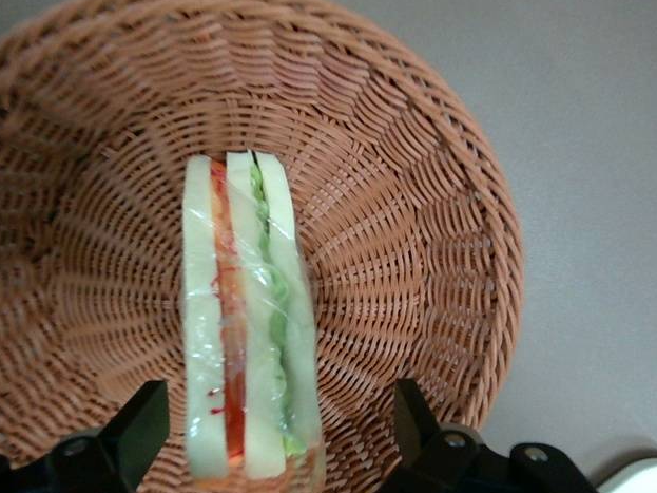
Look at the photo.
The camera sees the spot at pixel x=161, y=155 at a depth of 22.1 centimetres.
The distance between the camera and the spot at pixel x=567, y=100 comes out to 23.1 centimetres.
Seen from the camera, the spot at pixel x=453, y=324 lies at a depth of 22.6 centimetres.
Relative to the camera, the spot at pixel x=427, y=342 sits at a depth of 24.0 centimetres.
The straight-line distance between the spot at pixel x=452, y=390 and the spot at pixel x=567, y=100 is 17.5 centimetres.
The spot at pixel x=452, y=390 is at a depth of 22.0 centimetres.
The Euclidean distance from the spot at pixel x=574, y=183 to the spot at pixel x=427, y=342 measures 13.0 centimetres.
